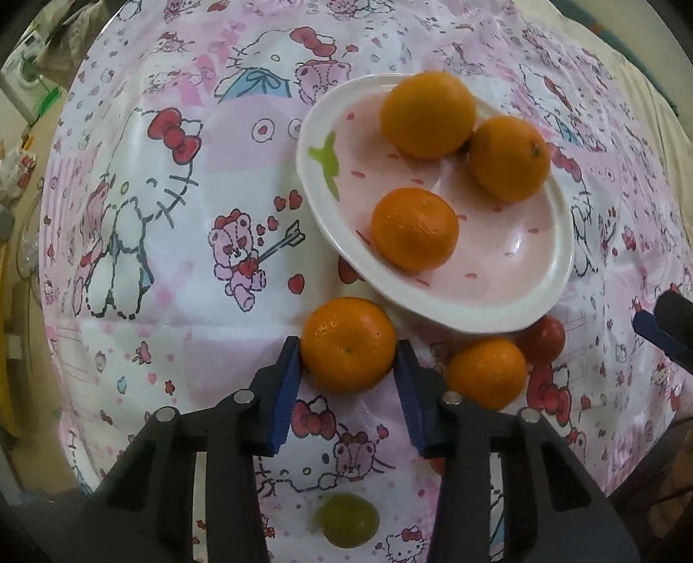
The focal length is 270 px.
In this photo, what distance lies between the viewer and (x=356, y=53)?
17.4 centimetres

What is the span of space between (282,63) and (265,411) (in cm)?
23.0

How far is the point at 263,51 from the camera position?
0.161 meters

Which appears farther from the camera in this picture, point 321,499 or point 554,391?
point 554,391

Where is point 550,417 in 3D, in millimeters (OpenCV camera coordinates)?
(141, 95, 131)

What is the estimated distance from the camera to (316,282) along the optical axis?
13.8cm

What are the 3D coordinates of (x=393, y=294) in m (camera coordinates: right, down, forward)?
(0.020, 0.006, 0.114)

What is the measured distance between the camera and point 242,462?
0.169ft

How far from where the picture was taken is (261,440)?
63mm

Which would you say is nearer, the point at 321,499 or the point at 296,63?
the point at 321,499

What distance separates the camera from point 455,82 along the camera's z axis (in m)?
0.125

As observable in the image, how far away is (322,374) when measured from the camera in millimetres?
105

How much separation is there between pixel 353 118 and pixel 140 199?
0.140 meters

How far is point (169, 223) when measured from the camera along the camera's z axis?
0.375 ft

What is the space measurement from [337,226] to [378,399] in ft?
0.287

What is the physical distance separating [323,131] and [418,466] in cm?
19.9

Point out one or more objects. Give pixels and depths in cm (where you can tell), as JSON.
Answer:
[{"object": "little green fruit", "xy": [347, 521]}, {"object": "white-rimmed pink oval plate", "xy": [499, 312], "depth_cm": 12.4}]

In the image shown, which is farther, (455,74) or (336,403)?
(455,74)
